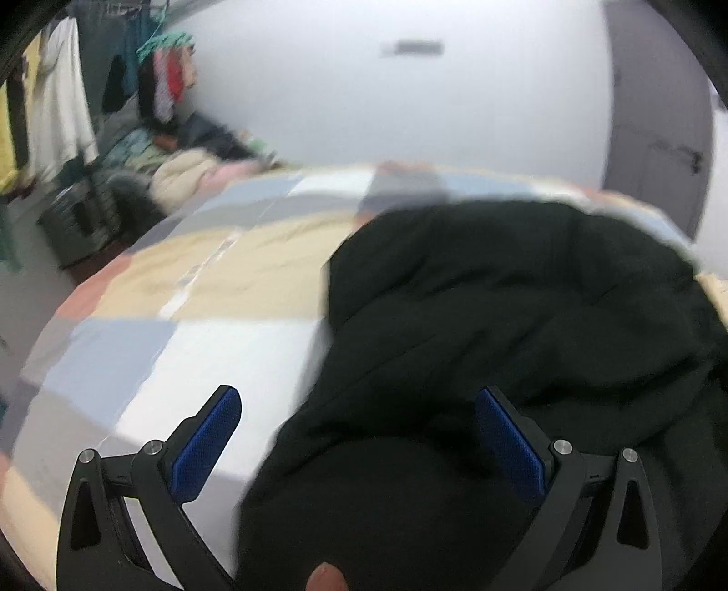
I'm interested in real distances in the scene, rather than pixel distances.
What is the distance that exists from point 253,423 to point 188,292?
224mm

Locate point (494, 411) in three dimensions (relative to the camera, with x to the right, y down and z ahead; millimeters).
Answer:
(50, 39, 89)

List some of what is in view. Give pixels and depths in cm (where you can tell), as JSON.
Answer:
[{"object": "large black puffer jacket", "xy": [523, 318]}, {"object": "grey door", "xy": [660, 127]}, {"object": "patchwork bedcover", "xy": [182, 318], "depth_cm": 28.5}]

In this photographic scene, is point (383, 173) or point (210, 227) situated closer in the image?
point (210, 227)

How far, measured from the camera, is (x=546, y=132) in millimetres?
1197

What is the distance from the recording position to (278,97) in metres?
1.282

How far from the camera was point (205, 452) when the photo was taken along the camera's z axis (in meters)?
0.073

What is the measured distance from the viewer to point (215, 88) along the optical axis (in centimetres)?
120.3

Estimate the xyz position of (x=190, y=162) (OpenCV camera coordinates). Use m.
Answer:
(-0.921, -0.798, 1.205)

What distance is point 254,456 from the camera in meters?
0.171

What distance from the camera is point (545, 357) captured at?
0.124m

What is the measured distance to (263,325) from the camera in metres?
0.271

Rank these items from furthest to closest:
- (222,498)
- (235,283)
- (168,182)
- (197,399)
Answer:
(168,182) → (235,283) → (197,399) → (222,498)

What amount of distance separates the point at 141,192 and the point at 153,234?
1036 millimetres

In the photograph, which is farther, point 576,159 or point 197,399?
point 576,159

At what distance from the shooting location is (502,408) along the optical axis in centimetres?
8.7

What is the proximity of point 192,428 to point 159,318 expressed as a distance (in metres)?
0.294

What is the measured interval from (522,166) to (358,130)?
41.18 inches
